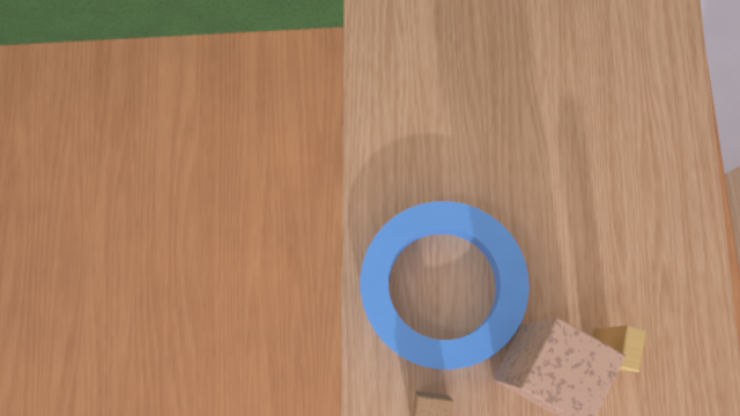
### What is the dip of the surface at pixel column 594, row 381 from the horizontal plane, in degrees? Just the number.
0

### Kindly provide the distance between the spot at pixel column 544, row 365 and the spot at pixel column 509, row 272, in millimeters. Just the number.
104

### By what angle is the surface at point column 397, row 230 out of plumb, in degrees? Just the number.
90

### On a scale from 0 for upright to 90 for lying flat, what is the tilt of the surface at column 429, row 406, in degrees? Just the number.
90

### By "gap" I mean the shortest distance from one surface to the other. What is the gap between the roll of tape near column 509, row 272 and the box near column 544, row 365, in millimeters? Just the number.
4

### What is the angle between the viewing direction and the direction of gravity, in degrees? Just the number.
12

